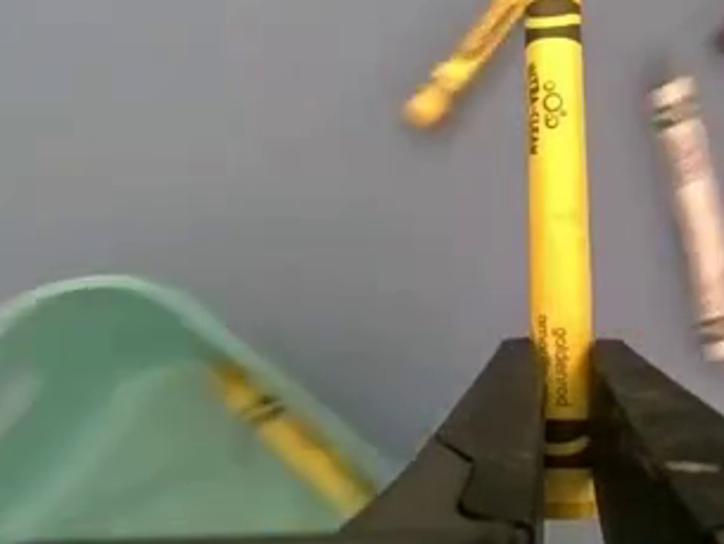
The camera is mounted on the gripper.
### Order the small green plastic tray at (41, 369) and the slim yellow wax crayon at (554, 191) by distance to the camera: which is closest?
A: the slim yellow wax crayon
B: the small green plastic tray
A

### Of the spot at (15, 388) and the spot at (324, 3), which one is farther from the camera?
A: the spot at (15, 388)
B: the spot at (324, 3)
B

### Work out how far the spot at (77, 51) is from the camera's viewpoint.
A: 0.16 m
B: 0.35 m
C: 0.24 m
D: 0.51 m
C

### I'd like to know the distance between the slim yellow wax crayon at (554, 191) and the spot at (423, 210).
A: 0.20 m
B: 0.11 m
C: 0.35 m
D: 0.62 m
B

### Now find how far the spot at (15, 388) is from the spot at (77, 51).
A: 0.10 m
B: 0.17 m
A

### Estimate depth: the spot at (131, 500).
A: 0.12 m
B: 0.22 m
B

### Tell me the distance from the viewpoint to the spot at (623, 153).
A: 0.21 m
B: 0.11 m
A

